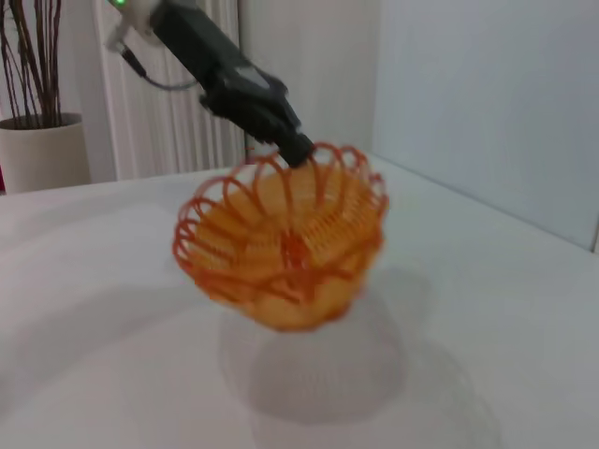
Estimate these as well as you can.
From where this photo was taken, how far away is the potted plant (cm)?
190 cm.
